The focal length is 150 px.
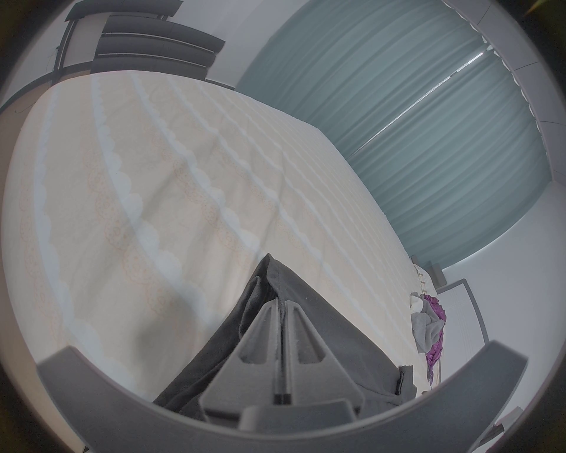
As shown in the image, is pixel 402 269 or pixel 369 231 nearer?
pixel 369 231

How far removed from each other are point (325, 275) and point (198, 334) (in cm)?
17.0

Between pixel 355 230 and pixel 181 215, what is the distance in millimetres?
379

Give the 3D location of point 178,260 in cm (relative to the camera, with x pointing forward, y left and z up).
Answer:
(10.0, 7.8, -2.5)

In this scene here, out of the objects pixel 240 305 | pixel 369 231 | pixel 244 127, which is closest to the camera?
pixel 240 305

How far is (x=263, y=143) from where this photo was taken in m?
0.285

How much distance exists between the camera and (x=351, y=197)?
52.8 centimetres

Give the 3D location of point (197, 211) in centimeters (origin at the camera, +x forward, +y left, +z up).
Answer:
(12.8, 7.8, 1.4)

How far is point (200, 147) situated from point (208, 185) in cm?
6.4

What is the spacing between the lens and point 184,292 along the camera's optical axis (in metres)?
0.092

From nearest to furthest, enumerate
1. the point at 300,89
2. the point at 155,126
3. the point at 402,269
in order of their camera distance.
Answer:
the point at 155,126
the point at 402,269
the point at 300,89

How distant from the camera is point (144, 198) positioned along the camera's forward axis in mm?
98

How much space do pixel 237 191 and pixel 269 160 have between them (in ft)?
0.394

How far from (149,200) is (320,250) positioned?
21.6 centimetres

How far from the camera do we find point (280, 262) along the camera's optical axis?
0.523 feet

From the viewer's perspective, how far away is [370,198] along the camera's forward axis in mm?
936

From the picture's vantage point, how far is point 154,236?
94 mm

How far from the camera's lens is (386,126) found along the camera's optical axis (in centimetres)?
105.6

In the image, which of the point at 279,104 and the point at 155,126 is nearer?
the point at 155,126

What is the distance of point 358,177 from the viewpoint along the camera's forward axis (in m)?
1.039

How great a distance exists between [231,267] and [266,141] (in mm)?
280

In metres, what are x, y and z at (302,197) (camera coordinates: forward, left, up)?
(0.270, -0.034, 0.053)

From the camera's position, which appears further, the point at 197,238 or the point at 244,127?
the point at 244,127
